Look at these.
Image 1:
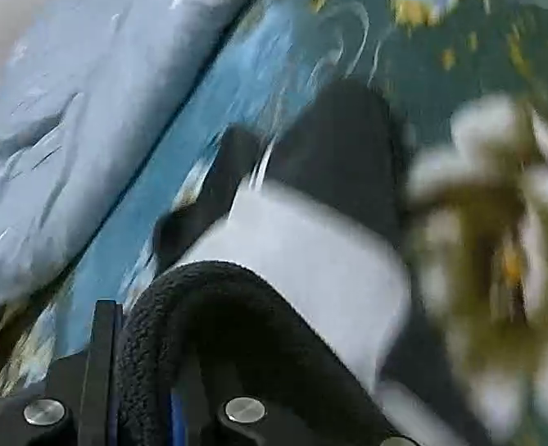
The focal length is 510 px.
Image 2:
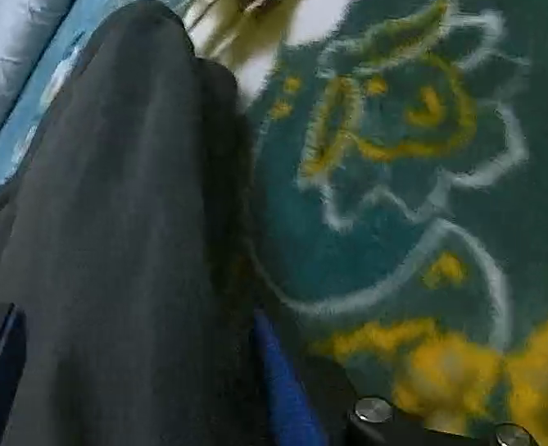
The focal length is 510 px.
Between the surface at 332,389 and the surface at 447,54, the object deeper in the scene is the surface at 447,54.
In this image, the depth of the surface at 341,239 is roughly 151 mm.
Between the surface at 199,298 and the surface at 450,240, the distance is 70 mm.
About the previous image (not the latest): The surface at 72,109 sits 881 mm from the camera.
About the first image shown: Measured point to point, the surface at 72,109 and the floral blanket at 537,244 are 875 mm apart.
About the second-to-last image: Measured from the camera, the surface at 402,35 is 315 mm away.
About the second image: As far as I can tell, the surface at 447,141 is 132 mm from the camera.
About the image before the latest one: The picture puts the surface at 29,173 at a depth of 971 mm.
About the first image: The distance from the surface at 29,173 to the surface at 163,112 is 504 mm.
